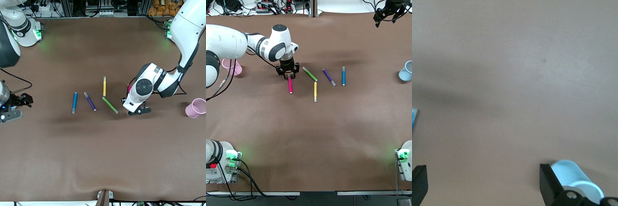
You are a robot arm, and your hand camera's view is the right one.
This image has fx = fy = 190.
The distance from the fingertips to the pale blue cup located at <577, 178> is 303 mm.
